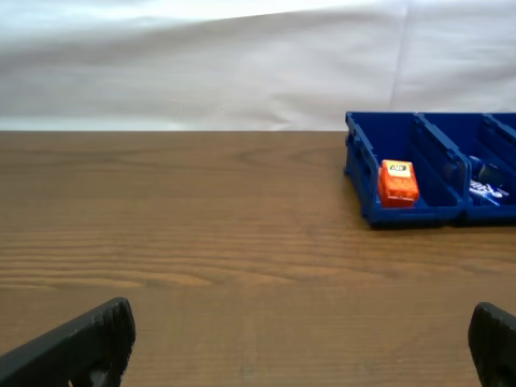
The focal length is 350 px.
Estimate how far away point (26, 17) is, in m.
0.492
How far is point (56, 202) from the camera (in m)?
0.413
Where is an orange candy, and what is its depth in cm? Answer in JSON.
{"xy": [399, 189], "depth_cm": 37.9}
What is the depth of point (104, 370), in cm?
8.9
